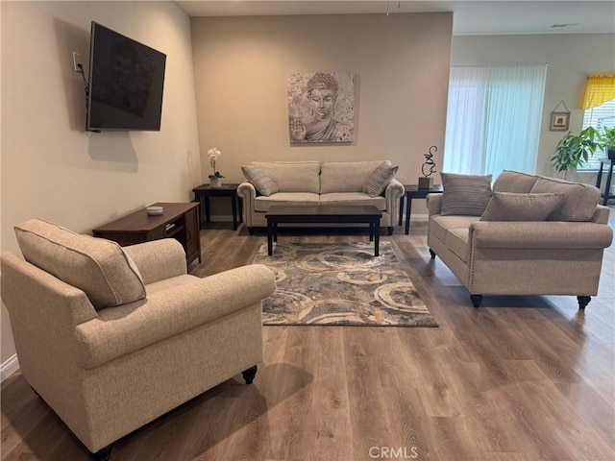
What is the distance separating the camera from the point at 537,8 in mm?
5133

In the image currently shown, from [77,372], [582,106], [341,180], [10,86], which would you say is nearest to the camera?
[77,372]

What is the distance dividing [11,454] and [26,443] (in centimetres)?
7

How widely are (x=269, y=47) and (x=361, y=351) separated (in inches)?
179

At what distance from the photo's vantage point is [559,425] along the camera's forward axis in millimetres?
1832

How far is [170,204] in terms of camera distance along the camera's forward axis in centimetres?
406

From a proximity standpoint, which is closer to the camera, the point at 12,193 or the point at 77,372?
the point at 77,372

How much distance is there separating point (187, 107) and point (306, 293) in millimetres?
3354

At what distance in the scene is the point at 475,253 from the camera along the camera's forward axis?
2914 mm

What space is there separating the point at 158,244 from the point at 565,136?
7.12 m

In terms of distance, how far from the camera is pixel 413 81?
561 cm

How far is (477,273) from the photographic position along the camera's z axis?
2.95 meters

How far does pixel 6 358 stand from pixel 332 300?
6.82 ft

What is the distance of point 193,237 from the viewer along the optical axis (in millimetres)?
3926

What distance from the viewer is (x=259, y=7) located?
508cm

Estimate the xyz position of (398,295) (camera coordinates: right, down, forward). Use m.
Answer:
(0.72, 0.52, 3.27)

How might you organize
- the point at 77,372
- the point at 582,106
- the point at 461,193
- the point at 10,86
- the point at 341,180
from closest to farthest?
the point at 77,372 → the point at 10,86 → the point at 461,193 → the point at 341,180 → the point at 582,106

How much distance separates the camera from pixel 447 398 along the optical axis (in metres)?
2.04

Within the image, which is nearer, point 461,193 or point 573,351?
point 573,351

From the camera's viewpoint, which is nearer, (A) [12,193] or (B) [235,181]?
(A) [12,193]

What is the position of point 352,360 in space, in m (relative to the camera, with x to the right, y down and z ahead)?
(0.26, 0.76, 2.38)

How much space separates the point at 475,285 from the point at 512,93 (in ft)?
16.6

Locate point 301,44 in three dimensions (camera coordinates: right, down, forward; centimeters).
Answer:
(-8, -252, 555)
